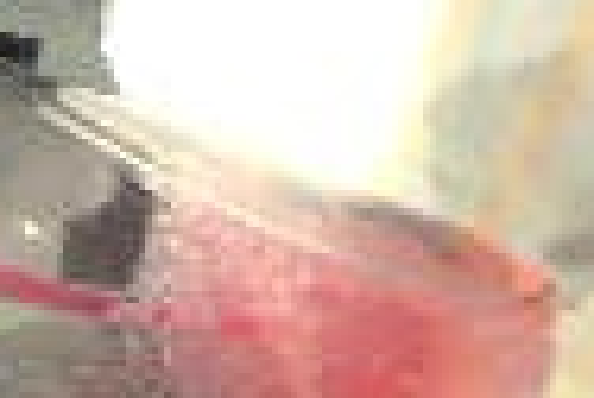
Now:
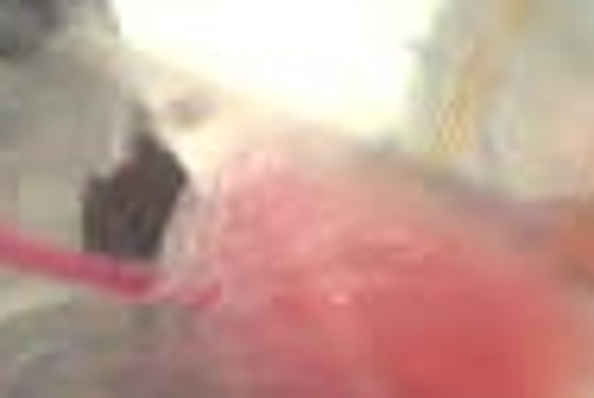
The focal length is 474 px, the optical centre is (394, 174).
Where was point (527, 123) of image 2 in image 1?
[540, 197]
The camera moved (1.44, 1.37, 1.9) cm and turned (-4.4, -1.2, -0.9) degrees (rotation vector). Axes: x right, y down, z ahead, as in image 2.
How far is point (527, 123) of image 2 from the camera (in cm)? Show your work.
Match in image 1: (540, 197)
Lens distortion: small
Without the rotation = (540, 197) rotated by (4.4, 1.2, 0.9) degrees = (551, 163)
Shift in y = 163 − 123 = 40 px
Pixels from centre = 163 − 174 = -11 px
Depth = (focal length × move down − pixels from centre × move ahead) ÷ shift = (474 × 1.37 − (-11) × 1.9) ÷ 40 = (649.38 − (-20.9)) ÷ 40 = 670.28 ÷ 40 = 16.8 cm
